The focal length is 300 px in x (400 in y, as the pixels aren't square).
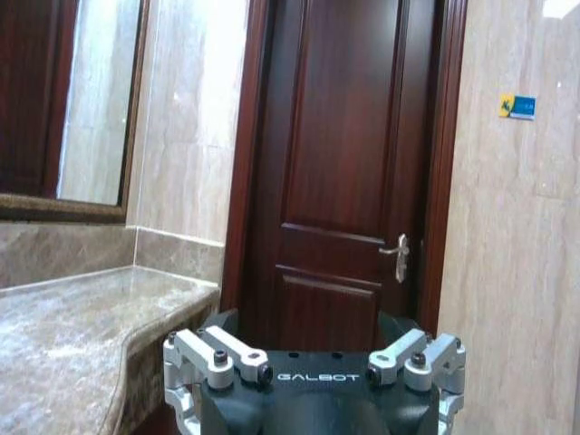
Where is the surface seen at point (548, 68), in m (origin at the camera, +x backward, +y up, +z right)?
(-1.078, 0.422, 0.927)

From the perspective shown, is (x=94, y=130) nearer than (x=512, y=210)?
No

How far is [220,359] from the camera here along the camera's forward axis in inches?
4.97

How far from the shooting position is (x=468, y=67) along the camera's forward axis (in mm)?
1096

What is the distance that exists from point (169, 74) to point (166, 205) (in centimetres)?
39.6

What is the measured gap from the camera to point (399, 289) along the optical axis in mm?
1175

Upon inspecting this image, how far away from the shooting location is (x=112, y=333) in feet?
1.877

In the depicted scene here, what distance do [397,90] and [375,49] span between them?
0.158 m

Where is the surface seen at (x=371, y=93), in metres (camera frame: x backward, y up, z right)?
(-1.211, 0.396, 0.310)

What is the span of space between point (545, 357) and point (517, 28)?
908 mm

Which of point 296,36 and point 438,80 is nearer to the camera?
point 438,80

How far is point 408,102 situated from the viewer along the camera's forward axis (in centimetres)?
119.6

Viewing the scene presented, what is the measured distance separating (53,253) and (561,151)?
65.49 inches

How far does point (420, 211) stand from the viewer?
115.4 cm

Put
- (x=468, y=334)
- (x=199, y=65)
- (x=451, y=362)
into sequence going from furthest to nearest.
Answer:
(x=199, y=65) → (x=468, y=334) → (x=451, y=362)

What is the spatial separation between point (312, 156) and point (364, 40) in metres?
0.425

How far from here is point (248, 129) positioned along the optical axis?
112.4 centimetres

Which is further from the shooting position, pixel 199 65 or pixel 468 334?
pixel 199 65

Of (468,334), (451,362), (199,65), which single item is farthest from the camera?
(199,65)

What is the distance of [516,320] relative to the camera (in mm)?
1056

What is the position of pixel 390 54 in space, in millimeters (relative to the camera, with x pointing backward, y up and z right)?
(-1209, 517, 388)

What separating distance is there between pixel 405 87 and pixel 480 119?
0.292 metres

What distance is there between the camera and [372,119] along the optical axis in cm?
120.7
